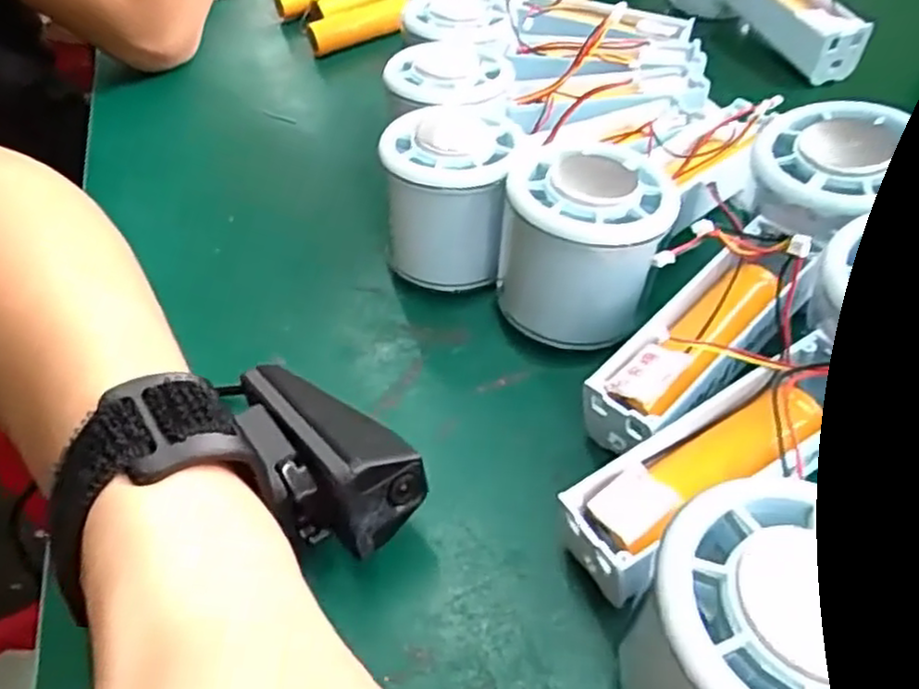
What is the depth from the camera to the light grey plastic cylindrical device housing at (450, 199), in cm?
29.7
